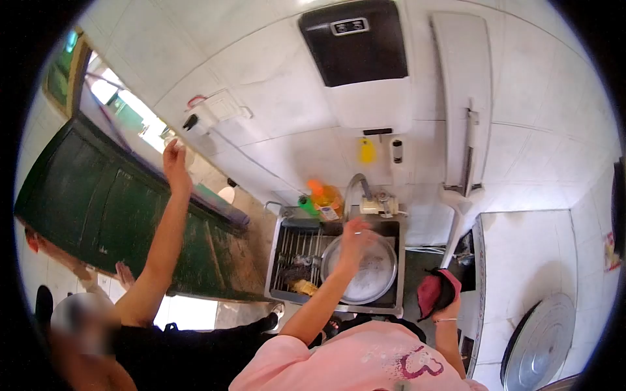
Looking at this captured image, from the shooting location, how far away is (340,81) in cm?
29.1

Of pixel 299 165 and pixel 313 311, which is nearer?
pixel 313 311

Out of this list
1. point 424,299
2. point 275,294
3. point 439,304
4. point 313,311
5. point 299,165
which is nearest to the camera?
point 313,311

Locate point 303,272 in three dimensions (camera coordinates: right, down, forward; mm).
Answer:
(-81, 292, 871)

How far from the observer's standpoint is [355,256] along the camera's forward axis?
0.449m

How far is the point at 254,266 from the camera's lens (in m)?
1.734

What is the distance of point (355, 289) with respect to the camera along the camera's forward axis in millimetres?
778

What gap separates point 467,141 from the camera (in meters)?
0.317

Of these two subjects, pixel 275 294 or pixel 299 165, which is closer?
pixel 299 165

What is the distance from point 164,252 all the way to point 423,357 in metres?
0.626

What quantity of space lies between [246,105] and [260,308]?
1.609 metres

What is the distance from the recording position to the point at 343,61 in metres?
0.258

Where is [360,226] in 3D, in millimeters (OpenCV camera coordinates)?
(99, 46, 500)

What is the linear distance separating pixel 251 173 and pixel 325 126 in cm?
43.0

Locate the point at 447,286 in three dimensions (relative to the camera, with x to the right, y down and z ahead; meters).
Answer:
(0.336, 0.210, 0.428)

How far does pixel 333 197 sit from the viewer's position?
2.443 feet

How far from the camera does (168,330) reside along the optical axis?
2.301 feet

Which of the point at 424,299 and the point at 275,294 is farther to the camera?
the point at 275,294

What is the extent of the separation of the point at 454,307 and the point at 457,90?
0.506 m

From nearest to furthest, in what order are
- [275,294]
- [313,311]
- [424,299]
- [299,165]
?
[313,311]
[424,299]
[299,165]
[275,294]

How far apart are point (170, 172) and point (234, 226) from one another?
63.83 inches

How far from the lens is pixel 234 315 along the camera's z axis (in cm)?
163.6

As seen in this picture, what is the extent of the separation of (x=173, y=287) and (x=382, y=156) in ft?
3.635
